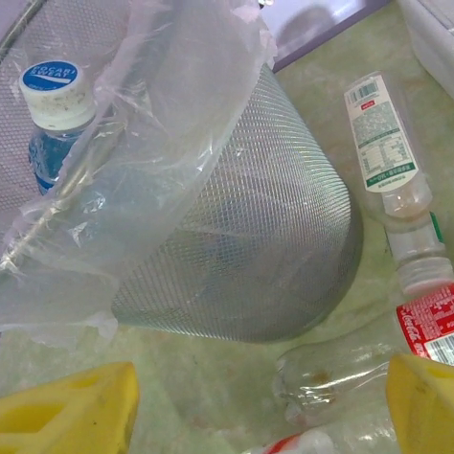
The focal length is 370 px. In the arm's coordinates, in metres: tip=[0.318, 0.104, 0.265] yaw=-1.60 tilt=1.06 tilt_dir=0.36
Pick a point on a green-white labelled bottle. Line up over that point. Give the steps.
Green-white labelled bottle: pixel (381, 144)
Where the gripper would land: (453, 410)
Offset right in the picture ~ 0.006 m (as if seen from straight overhead; perspective puts the point's pixel left of the landing spot)
Offset up in the picture ~ 0.202 m
Picture right, in the arm's axes = (cos(yaw), sin(yaw)) = (cos(-1.60), sin(-1.60)) = (-0.029, -1.000)
Picture up, in the arm's axes = (-sin(yaw), cos(yaw)) = (1.000, -0.029)
Move = offset right * picture right + offset up * picture up = 0.006 * (-0.029, -1.000) + 0.202 * (1.000, -0.029) = (0.202, -0.012) m
New position = tip + move = (0.318, 0.104) + (0.202, -0.012) = (0.520, 0.092) m
Length of the move = sqrt(0.202**2 + (-0.012)**2) = 0.202 m
Lined up to begin with (within 0.02 m)? 0.202 >= 0.02, so no
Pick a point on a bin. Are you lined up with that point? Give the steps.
Bin: pixel (233, 230)
Where the gripper would land: (453, 410)
Offset right in the picture ~ -0.058 m
Offset up in the picture ~ 0.087 m
Picture right, in the arm's axes = (cos(yaw), sin(yaw)) = (cos(-1.60), sin(-1.60)) = (-0.029, -1.000)
Picture up, in the arm's axes = (-sin(yaw), cos(yaw)) = (1.000, -0.029)
Move = offset right * picture right + offset up * picture up = -0.058 * (-0.029, -1.000) + 0.087 * (1.000, -0.029) = (0.089, 0.055) m
New position = tip + move = (0.318, 0.104) + (0.089, 0.055) = (0.407, 0.159) m
Length of the move = sqrt(0.089**2 + 0.055**2) = 0.105 m
Lined up (within 0.02 m)? 0.105 >= 0.02, so no
